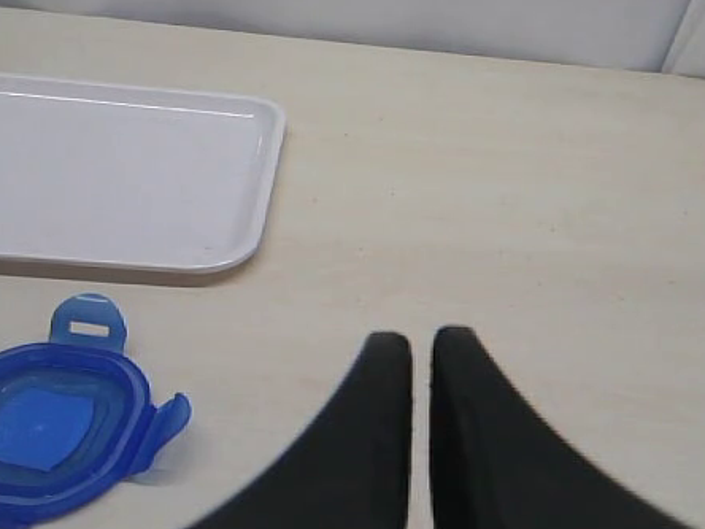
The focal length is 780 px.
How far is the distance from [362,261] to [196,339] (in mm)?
108

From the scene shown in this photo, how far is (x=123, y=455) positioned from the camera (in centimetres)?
33.0

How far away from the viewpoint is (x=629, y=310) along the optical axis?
437mm

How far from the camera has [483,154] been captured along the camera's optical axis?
0.557m

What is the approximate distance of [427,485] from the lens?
1.110ft

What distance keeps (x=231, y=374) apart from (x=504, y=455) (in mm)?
307

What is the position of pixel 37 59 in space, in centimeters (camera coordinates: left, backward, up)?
(24.1, -60.8, 15.8)

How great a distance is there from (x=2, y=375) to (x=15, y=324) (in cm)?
4.0

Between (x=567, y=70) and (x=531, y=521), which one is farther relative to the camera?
(x=567, y=70)

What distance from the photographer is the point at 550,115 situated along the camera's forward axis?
0.615m

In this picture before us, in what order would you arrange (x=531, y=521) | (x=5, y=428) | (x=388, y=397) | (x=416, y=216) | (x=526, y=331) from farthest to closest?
(x=416, y=216)
(x=526, y=331)
(x=5, y=428)
(x=388, y=397)
(x=531, y=521)

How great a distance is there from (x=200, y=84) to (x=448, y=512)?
1.796 ft

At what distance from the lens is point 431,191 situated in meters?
0.514

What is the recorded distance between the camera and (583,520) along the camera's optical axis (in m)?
0.066

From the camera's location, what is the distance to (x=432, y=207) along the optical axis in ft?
1.639

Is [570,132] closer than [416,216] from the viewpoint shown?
No

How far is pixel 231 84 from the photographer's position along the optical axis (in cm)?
60.7

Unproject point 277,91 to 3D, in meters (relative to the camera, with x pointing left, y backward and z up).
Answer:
(0.059, -0.604, 0.135)

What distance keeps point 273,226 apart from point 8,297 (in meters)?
0.145

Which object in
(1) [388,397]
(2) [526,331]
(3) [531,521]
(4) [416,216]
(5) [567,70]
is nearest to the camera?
(3) [531,521]

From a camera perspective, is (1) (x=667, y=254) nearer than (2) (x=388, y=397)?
No

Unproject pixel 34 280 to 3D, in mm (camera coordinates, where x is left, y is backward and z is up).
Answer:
(162, -415, -7)
